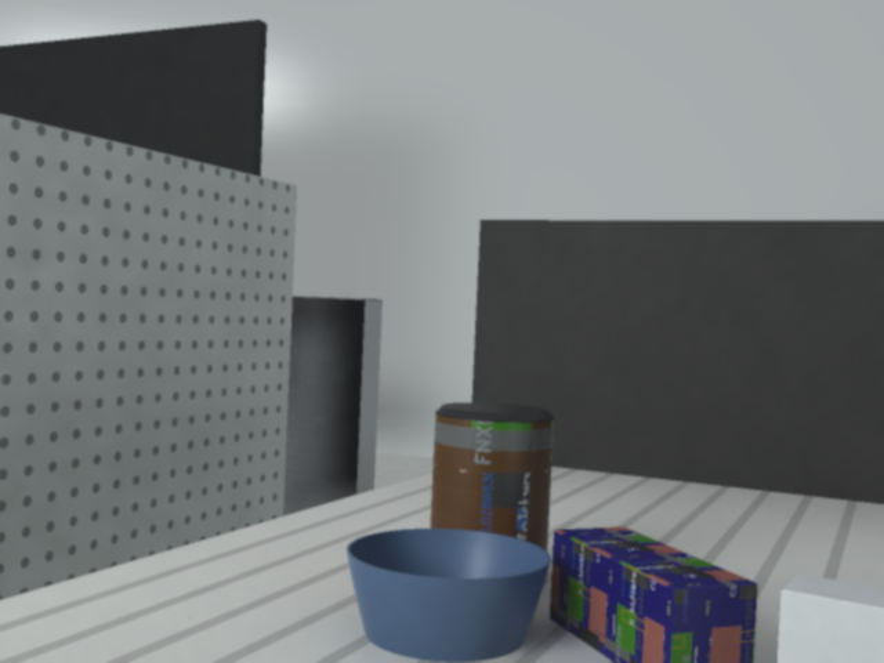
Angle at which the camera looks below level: 1°
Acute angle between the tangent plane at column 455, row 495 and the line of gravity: 0°
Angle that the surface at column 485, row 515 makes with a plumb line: 0°
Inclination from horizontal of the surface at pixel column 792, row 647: 90°
